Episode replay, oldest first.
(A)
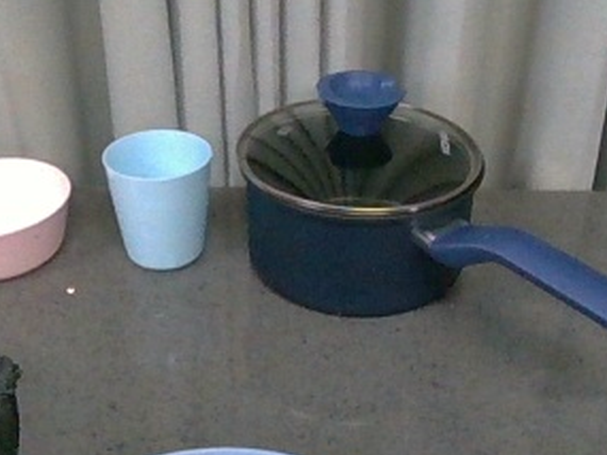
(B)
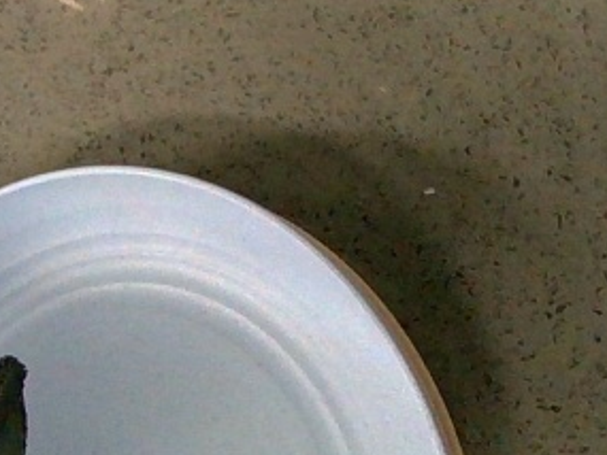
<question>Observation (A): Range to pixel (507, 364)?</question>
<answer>~21.3 inches.</answer>
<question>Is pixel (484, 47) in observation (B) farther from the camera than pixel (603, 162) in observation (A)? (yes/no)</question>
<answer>No.</answer>
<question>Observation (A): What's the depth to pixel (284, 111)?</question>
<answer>~25.3 inches.</answer>
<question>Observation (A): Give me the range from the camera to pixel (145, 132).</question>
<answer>~25.5 inches.</answer>
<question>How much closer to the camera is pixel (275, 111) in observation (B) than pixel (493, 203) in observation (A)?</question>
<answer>17.7 inches.</answer>
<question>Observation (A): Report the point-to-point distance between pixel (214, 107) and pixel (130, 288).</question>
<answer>~6.8 inches.</answer>
